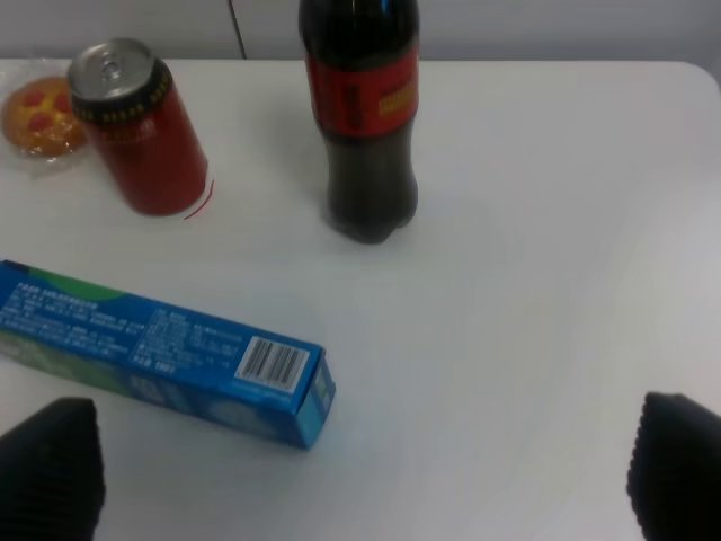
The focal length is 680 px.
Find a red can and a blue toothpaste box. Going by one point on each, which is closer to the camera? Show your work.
Red can: at (128, 107), depth ≈ 40.5 cm
Blue toothpaste box: at (239, 377), depth ≈ 36.7 cm
Compare the depths: 36.7 < 40.5
Answer: blue toothpaste box
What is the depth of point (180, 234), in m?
0.489
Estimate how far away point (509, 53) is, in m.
0.578
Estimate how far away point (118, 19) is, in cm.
57.7
